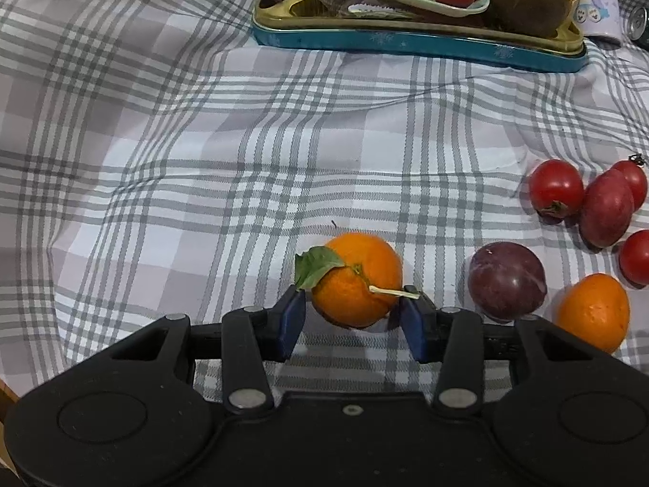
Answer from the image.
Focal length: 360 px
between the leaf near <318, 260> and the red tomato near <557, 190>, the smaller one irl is the leaf.
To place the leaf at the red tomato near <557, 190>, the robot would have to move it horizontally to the right in the image.
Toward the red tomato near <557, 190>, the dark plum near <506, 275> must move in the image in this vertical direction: up.
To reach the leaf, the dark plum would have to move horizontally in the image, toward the left.
